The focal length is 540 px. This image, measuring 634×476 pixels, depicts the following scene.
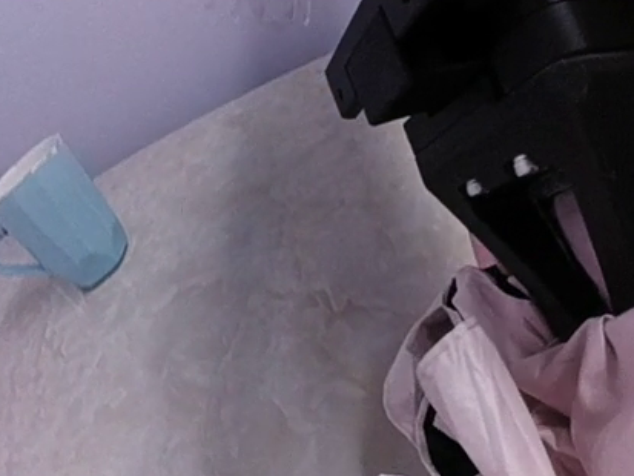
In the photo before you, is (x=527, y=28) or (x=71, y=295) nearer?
(x=527, y=28)

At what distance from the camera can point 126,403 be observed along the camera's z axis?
300 millimetres

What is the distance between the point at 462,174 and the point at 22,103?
28.54 inches

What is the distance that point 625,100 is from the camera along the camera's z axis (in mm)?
77

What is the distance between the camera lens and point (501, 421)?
0.09m

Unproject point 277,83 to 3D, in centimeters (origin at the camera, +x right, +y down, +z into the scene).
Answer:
(-4.5, -17.0, 58.2)

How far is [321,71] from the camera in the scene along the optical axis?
0.55m

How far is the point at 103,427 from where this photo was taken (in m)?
0.29

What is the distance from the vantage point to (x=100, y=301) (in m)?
0.41

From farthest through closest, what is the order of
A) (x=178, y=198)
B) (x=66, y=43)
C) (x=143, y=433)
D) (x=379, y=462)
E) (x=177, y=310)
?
(x=66, y=43), (x=178, y=198), (x=177, y=310), (x=143, y=433), (x=379, y=462)

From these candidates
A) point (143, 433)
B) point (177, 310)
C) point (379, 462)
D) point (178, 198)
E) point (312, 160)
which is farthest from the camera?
point (178, 198)

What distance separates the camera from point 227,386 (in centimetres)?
27.2

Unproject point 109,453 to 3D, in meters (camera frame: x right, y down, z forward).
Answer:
(-0.119, 0.119, 0.274)

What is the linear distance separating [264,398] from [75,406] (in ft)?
0.50

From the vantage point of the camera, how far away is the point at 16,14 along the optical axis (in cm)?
58.9

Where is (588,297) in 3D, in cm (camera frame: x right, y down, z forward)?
(6.5, 1.4, 11.8)

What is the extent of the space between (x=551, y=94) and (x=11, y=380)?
446 mm

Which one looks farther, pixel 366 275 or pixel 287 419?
pixel 366 275

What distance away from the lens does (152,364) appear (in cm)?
31.5

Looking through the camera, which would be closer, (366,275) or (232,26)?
(366,275)

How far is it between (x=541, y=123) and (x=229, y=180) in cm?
38.3

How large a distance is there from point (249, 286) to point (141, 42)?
0.45 meters

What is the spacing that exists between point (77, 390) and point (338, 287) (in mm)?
194
